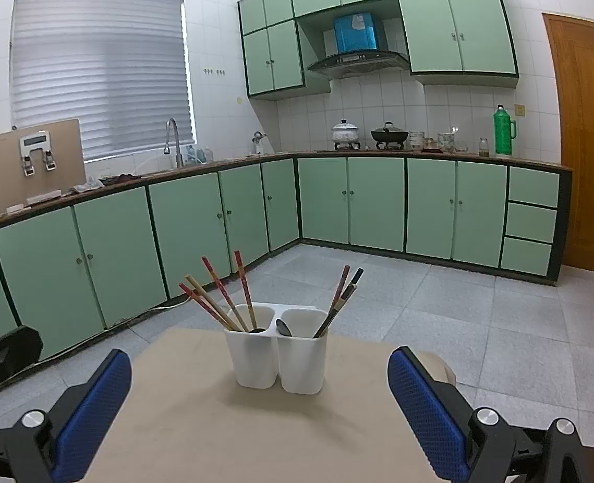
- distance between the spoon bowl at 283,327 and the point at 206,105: 253 cm
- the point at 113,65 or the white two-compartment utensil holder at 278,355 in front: The white two-compartment utensil holder at 278,355
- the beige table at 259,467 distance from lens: 33 cm
